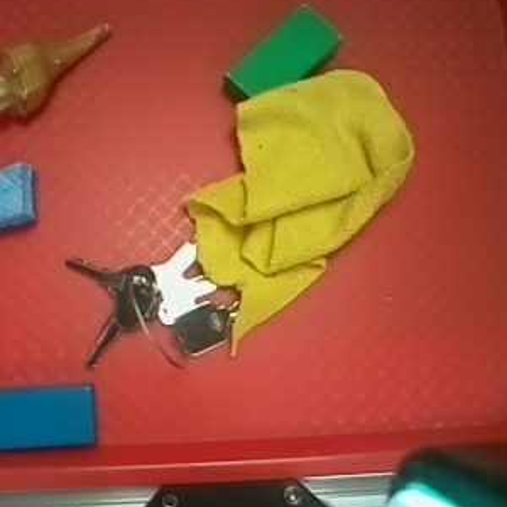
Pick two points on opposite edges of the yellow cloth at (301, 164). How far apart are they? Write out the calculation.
Actual size ~ 12.7 cm
Endpoints: (205, 273), (375, 83)
Apparent size = sqrt((375 - 205)**2 + (273 - 83)**2) = 255 px
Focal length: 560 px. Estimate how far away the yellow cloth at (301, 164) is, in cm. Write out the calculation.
Depth = focal length * actual size / apparent size = 560 * 12.7 / 255 = 27.9 cm
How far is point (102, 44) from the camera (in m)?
0.290
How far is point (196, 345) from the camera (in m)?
0.279
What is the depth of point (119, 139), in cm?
28.7
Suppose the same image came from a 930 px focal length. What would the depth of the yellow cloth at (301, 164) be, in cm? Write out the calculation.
Depth = focal length * actual size / apparent size = 930 * 12.7 / 255 = 46.3 cm
